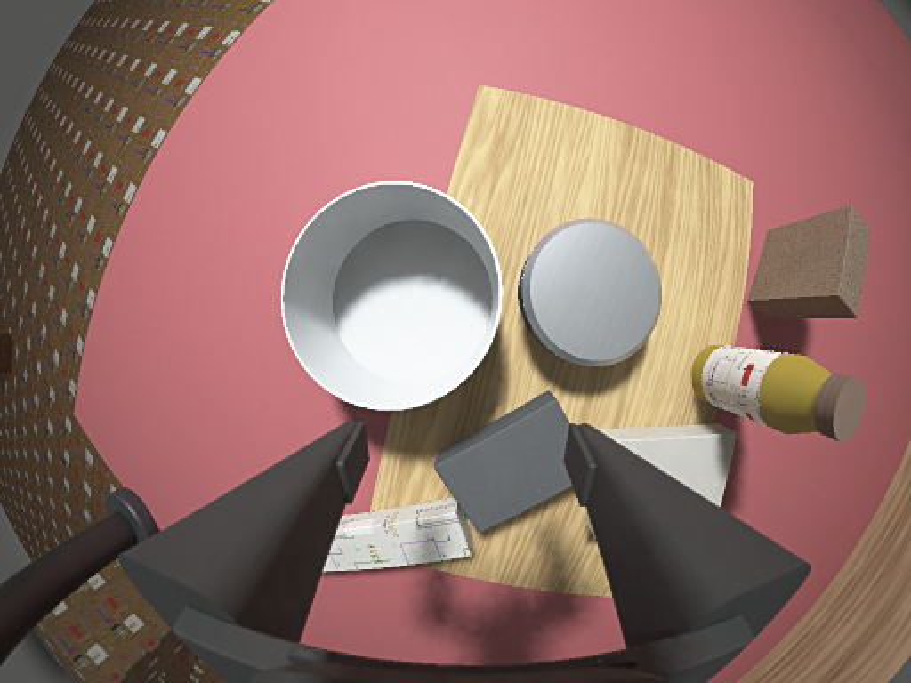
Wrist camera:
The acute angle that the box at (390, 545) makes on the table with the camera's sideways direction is 16 deg.
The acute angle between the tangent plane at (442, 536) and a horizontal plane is 0 deg.
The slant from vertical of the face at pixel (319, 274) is 2 deg.
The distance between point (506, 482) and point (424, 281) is 0.134 meters.
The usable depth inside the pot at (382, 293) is 0.061 meters.
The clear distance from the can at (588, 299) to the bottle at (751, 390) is 0.055 meters.
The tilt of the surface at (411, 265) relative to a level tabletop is 0 deg.
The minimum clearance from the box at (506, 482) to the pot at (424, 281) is 0.039 meters.
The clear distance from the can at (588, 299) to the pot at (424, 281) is 0.013 meters.
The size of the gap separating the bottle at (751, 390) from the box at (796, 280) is 0.043 meters.
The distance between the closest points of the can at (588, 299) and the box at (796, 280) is 0.097 meters.
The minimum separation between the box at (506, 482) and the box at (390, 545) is 0.006 meters.
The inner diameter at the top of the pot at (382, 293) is 0.111 meters.
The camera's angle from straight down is 6 deg.
